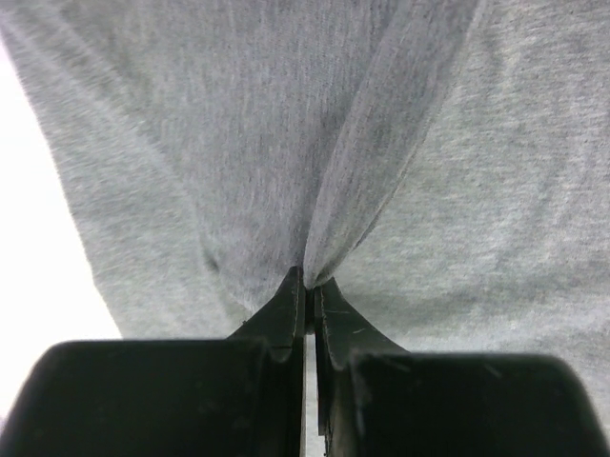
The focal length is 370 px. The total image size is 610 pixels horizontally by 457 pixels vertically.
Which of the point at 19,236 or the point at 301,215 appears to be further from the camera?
the point at 19,236

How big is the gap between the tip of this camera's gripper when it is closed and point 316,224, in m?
0.03

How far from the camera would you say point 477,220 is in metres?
0.16

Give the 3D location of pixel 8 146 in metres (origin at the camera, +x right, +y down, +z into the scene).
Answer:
(-0.170, -0.047, 0.208)

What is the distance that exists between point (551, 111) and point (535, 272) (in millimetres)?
71

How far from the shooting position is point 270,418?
50 mm

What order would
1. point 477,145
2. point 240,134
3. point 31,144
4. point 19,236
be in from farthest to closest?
point 19,236
point 31,144
point 240,134
point 477,145

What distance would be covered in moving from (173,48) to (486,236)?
160 mm

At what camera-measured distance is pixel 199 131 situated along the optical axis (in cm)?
17.6

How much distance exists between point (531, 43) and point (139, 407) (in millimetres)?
155

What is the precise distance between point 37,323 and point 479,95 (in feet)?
1.10

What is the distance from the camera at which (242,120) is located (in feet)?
0.55

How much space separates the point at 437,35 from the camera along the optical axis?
136 millimetres

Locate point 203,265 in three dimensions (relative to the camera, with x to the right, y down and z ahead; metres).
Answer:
(-0.060, 0.020, 0.211)

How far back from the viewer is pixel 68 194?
207mm

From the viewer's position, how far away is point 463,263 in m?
0.17

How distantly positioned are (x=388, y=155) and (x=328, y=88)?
38mm

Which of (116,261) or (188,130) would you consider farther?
(116,261)

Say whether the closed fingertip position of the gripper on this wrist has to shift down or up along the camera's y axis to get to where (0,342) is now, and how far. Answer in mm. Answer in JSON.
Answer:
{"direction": "down", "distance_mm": 77}

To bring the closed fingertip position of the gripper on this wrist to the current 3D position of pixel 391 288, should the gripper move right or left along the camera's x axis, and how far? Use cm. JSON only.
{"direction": "right", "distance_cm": 4.0}

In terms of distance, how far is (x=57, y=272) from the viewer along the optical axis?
0.821 feet

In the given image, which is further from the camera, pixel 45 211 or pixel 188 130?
pixel 45 211

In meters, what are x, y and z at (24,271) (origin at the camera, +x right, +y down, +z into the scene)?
(-0.201, 0.030, 0.259)

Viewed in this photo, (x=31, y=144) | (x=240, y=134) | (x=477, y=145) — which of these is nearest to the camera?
(x=477, y=145)

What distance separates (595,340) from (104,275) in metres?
0.27

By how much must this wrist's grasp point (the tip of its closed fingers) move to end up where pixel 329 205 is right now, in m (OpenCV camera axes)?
(0.008, -0.030, 0.015)

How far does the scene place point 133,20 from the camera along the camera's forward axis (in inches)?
6.23
